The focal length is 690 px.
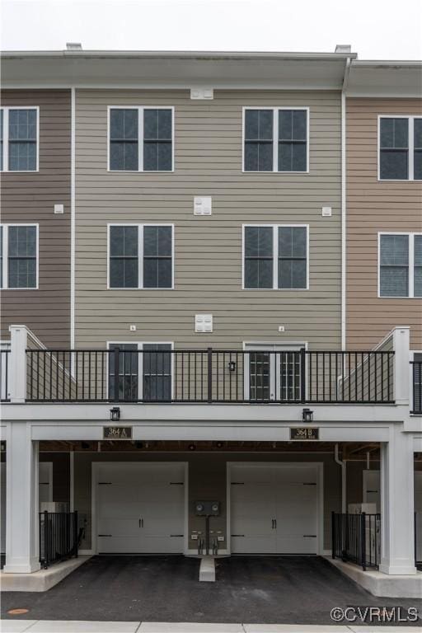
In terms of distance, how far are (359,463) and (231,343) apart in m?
3.80

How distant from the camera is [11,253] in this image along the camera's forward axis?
1473 centimetres

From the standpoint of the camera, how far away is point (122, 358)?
47.8 ft

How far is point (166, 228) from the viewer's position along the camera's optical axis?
1483cm

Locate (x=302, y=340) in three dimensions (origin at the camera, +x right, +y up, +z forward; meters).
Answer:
(1.93, -0.52, 14.56)

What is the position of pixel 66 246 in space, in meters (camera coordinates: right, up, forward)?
(-3.10, 1.49, 14.72)

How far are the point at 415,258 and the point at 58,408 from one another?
323 inches

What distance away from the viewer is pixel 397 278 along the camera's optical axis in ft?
48.3

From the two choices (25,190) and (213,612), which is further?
(25,190)

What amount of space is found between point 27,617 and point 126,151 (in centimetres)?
951

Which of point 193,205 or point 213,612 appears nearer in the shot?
point 213,612

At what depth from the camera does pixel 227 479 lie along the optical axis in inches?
581

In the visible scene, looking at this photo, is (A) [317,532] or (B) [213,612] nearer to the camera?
(B) [213,612]

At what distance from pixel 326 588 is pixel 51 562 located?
468cm

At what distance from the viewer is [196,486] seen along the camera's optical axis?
580 inches

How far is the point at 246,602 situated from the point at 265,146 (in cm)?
924

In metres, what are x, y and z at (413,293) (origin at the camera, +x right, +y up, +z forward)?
(4.33, 0.48, 14.67)

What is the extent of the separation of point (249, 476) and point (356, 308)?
431 centimetres

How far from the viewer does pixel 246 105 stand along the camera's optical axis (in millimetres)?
14898

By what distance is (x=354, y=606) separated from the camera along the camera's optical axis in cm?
1013

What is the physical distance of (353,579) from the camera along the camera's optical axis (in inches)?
464
